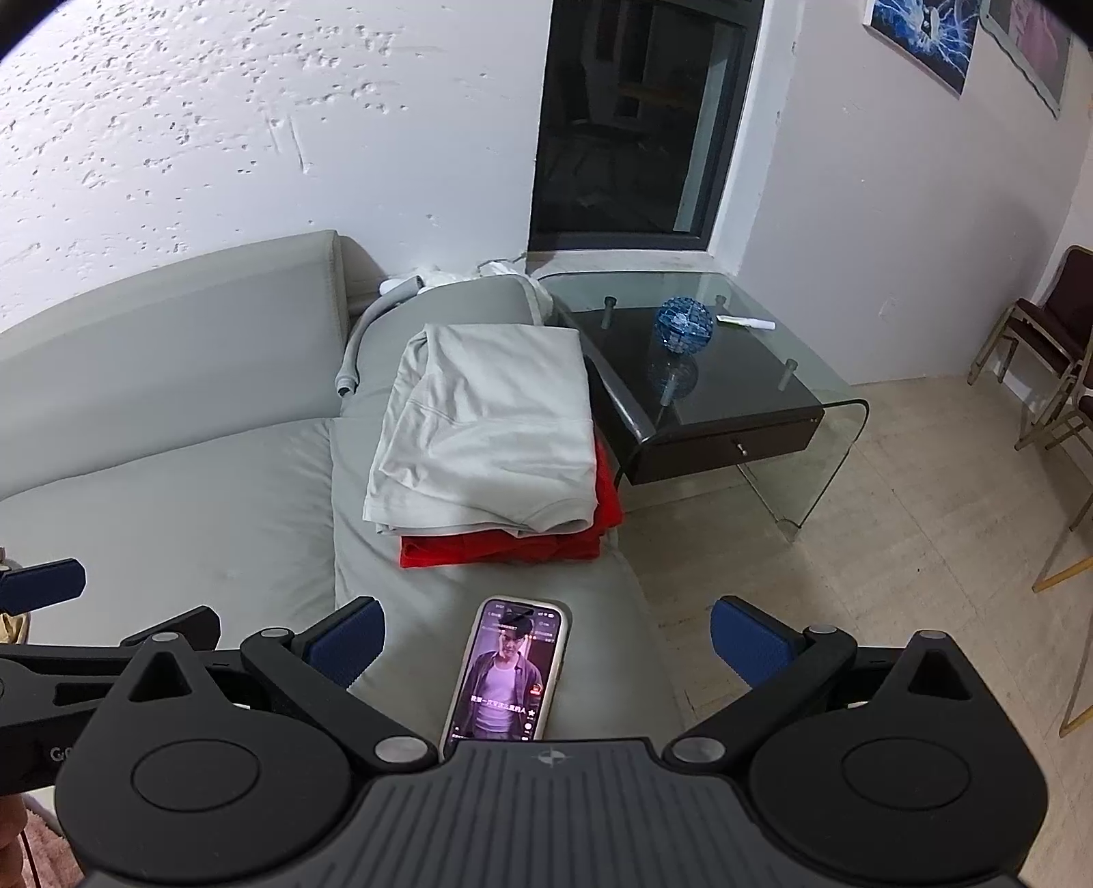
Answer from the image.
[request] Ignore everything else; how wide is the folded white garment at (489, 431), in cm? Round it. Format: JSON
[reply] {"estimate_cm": 22}
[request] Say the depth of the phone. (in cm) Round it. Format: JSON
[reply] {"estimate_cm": 40}
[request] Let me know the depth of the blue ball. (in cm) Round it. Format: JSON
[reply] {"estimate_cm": 71}
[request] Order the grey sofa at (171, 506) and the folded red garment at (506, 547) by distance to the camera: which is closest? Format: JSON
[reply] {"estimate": "folded red garment"}
